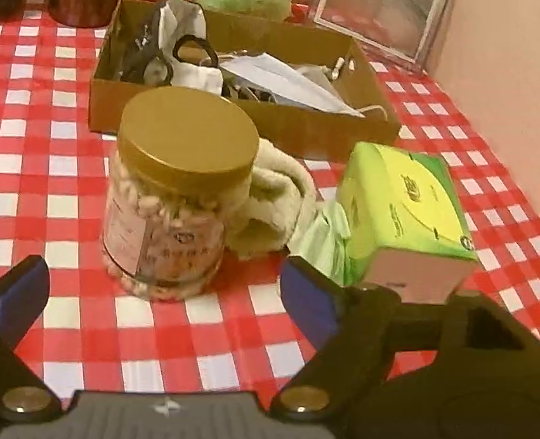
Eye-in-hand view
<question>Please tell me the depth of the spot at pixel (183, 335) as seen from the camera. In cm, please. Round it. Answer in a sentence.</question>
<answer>The camera depth at the spot at pixel (183, 335) is 34 centimetres.</answer>
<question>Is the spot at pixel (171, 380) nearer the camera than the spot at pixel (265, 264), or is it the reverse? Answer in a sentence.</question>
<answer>Between the spot at pixel (171, 380) and the spot at pixel (265, 264), the one closer to the camera is the spot at pixel (171, 380).</answer>
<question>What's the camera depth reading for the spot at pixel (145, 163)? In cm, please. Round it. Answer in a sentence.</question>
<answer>Relative to the camera, the spot at pixel (145, 163) sits at a depth of 27 centimetres.</answer>
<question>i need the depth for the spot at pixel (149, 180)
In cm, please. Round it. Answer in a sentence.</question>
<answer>From where the picture was taken, the spot at pixel (149, 180) is about 28 centimetres away.</answer>
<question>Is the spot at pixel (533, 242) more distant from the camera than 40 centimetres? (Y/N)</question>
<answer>Y.</answer>
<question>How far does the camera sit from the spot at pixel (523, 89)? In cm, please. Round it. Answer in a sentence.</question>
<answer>The spot at pixel (523, 89) sits 59 centimetres from the camera.</answer>
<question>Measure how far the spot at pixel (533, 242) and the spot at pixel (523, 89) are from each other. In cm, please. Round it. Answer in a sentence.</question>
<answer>The spot at pixel (523, 89) lies at a distance from the spot at pixel (533, 242) of about 22 centimetres.</answer>
